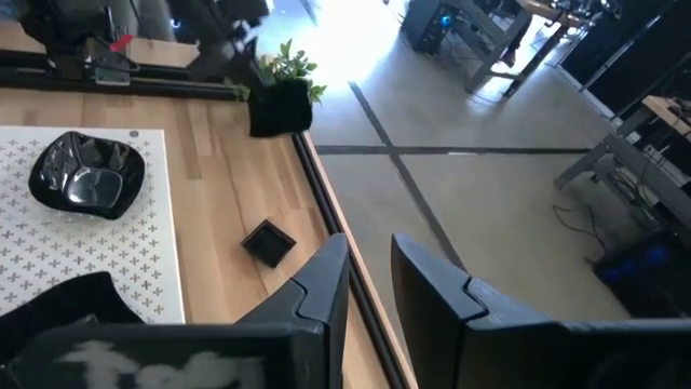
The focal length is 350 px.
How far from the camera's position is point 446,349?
67mm

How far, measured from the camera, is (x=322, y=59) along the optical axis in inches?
108.21

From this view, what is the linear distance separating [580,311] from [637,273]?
45.3 cm

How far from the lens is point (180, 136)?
61.4 cm

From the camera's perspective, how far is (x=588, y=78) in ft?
14.59

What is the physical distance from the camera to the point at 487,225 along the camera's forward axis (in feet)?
7.16

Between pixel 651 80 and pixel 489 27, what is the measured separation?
92.45 inches

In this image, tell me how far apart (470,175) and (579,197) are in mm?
1063

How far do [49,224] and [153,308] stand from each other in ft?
0.39

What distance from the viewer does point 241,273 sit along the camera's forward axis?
498 mm

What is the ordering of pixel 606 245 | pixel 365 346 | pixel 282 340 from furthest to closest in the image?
1. pixel 606 245
2. pixel 365 346
3. pixel 282 340

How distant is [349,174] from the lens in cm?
201.8

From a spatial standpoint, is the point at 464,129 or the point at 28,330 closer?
the point at 28,330

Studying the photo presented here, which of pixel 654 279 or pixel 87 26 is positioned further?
pixel 654 279

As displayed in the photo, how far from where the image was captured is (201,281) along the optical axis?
1.547ft

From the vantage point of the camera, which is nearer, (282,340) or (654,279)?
(282,340)

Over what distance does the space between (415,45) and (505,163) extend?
1560 mm

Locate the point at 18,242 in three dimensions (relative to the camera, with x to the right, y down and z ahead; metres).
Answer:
(-0.266, 0.041, 0.284)

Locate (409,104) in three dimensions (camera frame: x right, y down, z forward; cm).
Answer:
(52.3, -70.1, 280.4)

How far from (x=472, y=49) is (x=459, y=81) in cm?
32.1

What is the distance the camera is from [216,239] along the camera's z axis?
0.52 meters

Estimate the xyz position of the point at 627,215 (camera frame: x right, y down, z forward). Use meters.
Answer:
(2.351, 0.194, 2.881)

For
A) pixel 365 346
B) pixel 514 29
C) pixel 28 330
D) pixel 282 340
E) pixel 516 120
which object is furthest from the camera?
pixel 516 120
